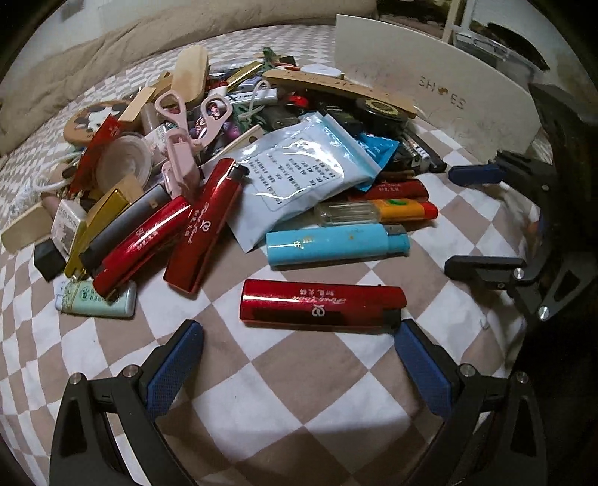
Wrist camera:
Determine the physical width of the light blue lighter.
1.8cm
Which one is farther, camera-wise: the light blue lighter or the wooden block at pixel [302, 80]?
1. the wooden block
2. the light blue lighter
1. the wooden block
